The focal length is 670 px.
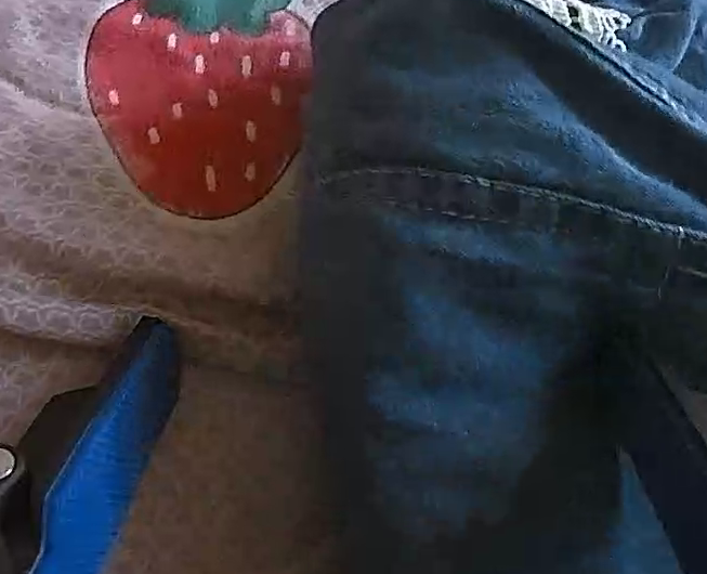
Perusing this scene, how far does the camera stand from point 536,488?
0.312 ft

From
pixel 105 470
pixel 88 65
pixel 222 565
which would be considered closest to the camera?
pixel 105 470

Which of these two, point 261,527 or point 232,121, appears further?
point 232,121

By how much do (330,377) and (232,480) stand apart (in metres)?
0.030

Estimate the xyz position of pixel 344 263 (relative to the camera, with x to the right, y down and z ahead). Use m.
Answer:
(-0.001, -0.004, 0.105)

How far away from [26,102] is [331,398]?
0.089 metres

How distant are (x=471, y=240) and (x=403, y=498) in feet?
0.132

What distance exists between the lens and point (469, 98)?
0.105 metres

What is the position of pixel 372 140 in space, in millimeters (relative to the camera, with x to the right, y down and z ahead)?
(3, -24, 107)

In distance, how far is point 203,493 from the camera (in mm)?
114

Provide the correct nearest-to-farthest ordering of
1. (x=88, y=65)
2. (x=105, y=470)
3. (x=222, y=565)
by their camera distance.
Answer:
1. (x=105, y=470)
2. (x=222, y=565)
3. (x=88, y=65)

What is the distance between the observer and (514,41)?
108 millimetres

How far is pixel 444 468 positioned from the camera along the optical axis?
9.5cm

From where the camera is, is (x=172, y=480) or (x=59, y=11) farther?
(x=59, y=11)

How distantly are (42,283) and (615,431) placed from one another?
10.2 centimetres

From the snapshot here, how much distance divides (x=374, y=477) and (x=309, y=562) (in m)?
0.032

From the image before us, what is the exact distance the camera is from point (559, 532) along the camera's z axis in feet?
0.306

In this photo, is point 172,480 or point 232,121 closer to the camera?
point 172,480

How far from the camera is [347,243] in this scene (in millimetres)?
105

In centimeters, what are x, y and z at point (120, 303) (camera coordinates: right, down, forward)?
(-4.3, 0.4, 11.7)

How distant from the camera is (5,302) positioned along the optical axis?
0.361 ft

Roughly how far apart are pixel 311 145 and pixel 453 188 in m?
0.030

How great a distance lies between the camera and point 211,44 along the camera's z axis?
14.5cm
